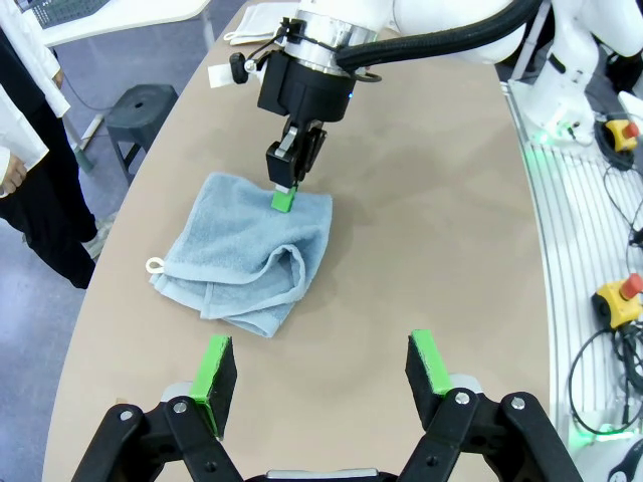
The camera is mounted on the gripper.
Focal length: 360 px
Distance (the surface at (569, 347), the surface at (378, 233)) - 41.0 cm
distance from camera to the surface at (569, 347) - 51.3 cm
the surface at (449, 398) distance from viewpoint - 9.3 cm
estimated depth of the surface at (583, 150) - 71.5 cm
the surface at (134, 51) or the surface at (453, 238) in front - The surface at (453, 238)
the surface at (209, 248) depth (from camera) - 43.6 cm
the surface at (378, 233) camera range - 45.5 cm
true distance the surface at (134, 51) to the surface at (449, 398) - 298.3 cm
